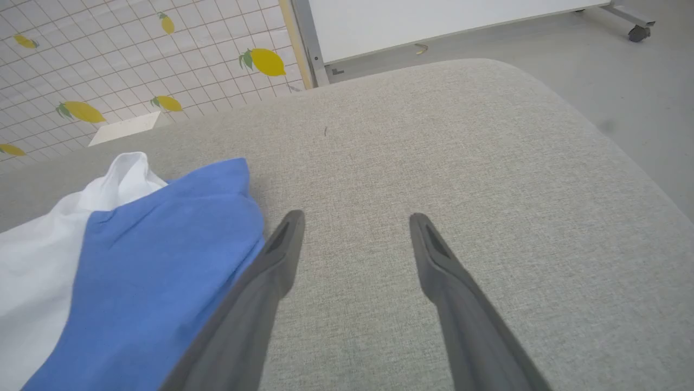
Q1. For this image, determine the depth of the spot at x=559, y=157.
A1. Estimated at 23.9 centimetres.

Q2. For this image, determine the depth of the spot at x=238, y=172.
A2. Estimated at 22.3 centimetres.

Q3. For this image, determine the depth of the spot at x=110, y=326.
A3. Estimated at 16.6 centimetres.

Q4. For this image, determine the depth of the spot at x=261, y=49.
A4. Estimated at 73.6 centimetres.

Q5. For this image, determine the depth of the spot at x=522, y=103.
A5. Estimated at 28.7 centimetres.

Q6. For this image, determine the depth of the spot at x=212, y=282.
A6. Estimated at 17.9 centimetres.

